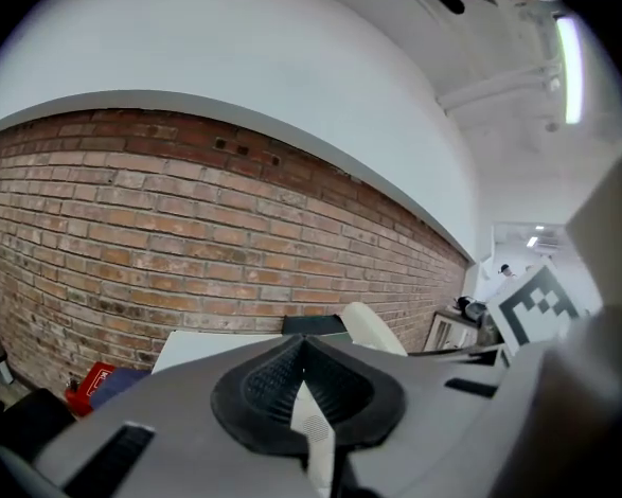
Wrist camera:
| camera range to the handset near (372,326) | 16.8 centimetres |
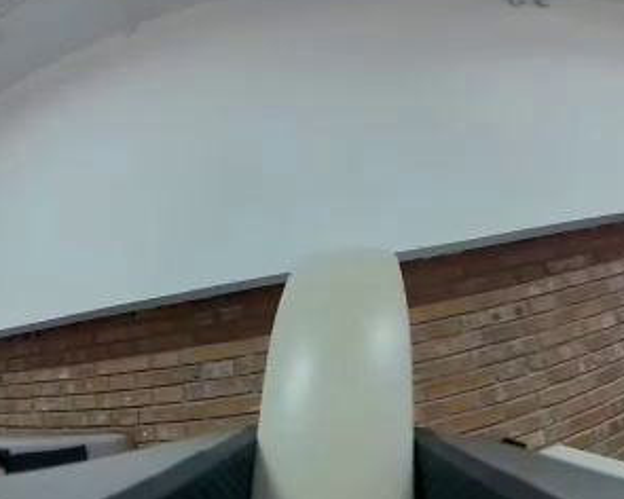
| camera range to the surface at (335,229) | 95.6 centimetres |
